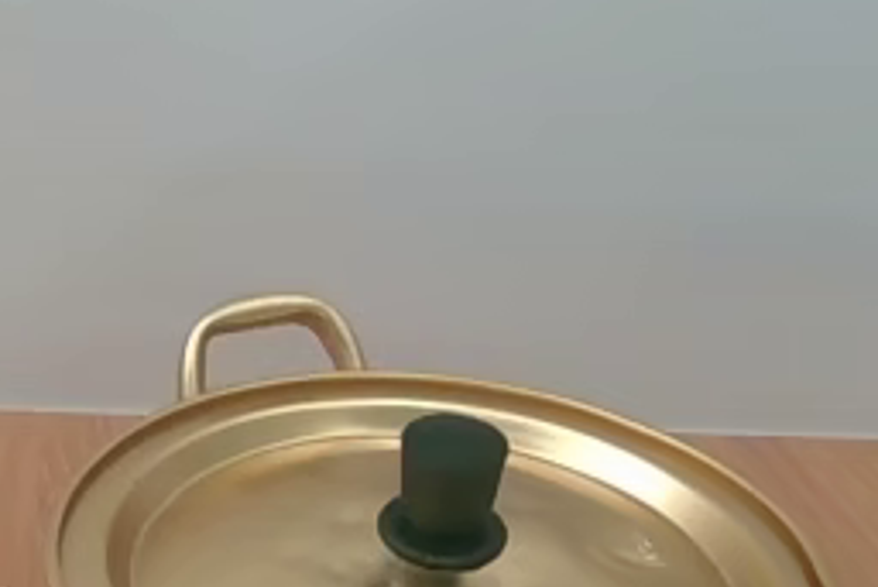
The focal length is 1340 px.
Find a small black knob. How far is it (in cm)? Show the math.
Pixel: (440, 523)
Opposite edges: (442, 413), (442, 568)
Span in the image = 568 − 413 = 155 px
True span ≈ 3.3 cm
Depth = focal length × true span / span in the image = 1340 × 3.3 / 155 = 28.5 cm
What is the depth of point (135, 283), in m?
0.474
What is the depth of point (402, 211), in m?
0.464
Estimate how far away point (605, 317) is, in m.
0.488
